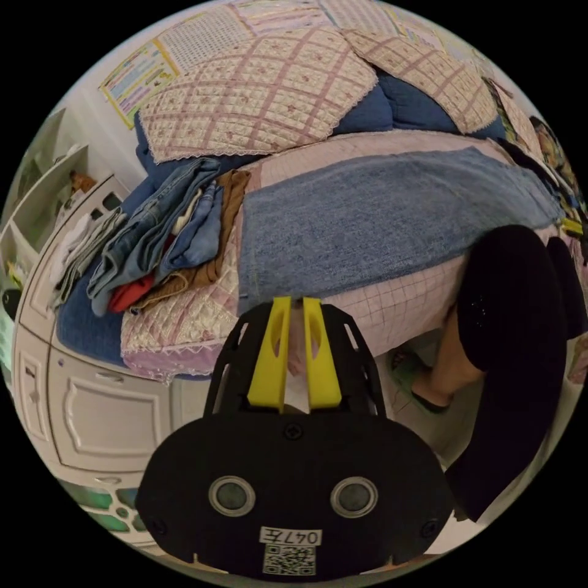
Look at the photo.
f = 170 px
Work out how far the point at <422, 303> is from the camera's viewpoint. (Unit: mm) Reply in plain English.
The distance between the camera and the point at <422, 303> comes out to 264 millimetres.

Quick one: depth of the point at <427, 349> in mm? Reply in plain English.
The depth of the point at <427, 349> is 779 millimetres.

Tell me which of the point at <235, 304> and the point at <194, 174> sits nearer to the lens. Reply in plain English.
Out of the point at <235, 304> and the point at <194, 174>, closest to the camera is the point at <235, 304>.

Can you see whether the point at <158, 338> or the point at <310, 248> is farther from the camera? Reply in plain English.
When the point at <158, 338> and the point at <310, 248> are compared by camera distance, the farther is the point at <158, 338>.

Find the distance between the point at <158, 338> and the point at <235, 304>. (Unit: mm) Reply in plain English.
The point at <158, 338> and the point at <235, 304> are 270 millimetres apart.

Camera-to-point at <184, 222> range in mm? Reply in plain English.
The camera is separated from the point at <184, 222> by 335 millimetres.

